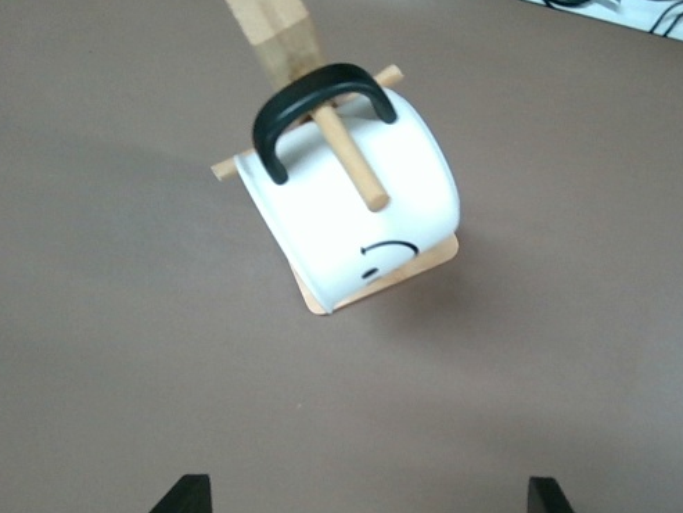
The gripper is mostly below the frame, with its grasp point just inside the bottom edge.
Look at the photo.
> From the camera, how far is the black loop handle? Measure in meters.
about 0.218 m
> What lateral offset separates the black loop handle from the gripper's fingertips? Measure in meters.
left: 0.018 m
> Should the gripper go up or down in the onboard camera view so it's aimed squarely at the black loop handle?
up
